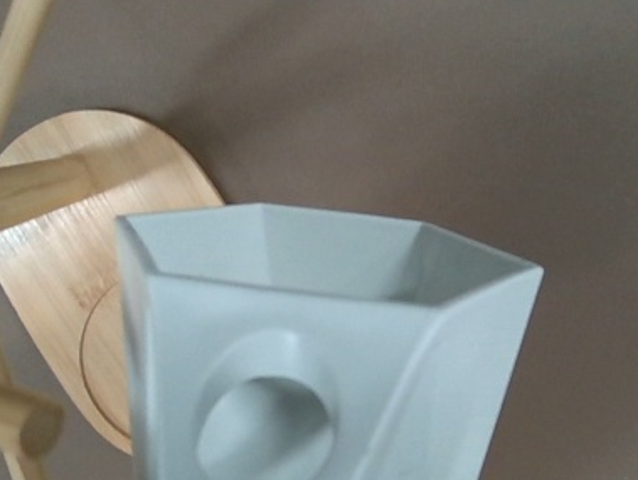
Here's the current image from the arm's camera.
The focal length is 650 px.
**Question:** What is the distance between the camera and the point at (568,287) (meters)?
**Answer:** 0.391 meters.

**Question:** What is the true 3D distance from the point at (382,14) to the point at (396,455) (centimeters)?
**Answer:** approx 30.2 centimeters

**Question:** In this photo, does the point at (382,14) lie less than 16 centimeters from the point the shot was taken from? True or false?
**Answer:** False

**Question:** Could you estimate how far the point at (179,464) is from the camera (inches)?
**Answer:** Estimated at 4.1 inches.

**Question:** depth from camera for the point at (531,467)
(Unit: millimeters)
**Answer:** Looks like 413 millimeters.

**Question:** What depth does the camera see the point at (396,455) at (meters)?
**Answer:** I'd estimate 0.103 meters.

